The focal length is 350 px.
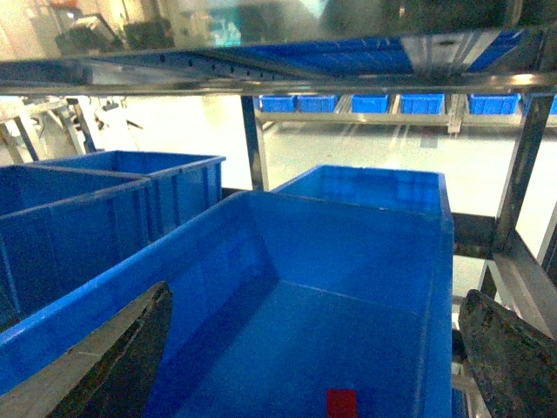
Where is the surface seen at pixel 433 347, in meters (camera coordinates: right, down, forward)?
(0.109, 0.095, 0.256)

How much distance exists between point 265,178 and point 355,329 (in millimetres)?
640

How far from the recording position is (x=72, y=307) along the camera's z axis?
1.023ft

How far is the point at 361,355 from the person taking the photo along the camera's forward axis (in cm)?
46.5

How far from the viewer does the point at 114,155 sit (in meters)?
1.243

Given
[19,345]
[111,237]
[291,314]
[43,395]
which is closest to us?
[43,395]

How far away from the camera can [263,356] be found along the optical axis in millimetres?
468

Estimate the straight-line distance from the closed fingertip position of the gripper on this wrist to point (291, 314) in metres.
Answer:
0.456

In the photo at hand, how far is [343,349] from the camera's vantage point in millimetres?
477

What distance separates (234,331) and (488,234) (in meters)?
0.684

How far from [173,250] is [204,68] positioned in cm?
21.4

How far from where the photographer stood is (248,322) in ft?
1.720

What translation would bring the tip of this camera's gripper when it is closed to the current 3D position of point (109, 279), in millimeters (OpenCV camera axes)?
(-184, 38, 244)

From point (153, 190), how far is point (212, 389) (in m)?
0.525

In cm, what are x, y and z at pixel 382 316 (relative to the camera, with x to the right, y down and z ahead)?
(14.7, 15.0, 52.9)

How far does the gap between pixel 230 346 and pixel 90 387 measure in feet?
1.458

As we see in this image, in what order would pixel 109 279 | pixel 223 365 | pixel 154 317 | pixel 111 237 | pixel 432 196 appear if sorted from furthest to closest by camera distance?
pixel 432 196, pixel 111 237, pixel 223 365, pixel 109 279, pixel 154 317

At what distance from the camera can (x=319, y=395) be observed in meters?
0.413

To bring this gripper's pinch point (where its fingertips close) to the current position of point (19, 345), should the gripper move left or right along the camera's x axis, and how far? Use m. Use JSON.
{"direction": "left", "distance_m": 0.219}

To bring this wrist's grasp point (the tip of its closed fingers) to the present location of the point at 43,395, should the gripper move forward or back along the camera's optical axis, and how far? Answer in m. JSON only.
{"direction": "back", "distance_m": 0.040}

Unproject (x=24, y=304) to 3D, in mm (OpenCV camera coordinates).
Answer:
(-414, 138, 553)

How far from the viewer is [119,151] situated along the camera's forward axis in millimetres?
1235

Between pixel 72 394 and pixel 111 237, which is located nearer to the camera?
pixel 72 394

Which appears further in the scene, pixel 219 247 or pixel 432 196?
pixel 432 196

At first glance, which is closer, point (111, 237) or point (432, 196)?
point (111, 237)

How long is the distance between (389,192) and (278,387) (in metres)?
0.622

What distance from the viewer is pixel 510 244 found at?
81.3cm
